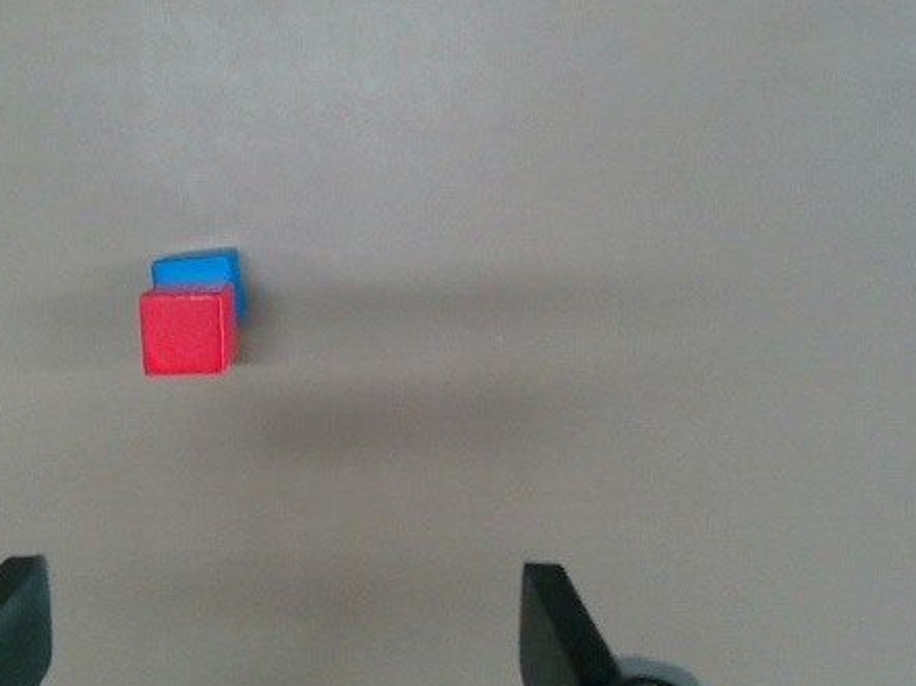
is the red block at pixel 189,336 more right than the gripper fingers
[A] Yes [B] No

B

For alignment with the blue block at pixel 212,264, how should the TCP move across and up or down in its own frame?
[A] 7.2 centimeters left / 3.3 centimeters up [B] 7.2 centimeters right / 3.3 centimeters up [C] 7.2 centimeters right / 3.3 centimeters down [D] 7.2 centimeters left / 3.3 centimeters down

A

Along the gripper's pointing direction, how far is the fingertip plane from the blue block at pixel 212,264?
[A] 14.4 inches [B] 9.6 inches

A

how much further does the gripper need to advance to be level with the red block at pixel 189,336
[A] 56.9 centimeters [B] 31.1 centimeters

B

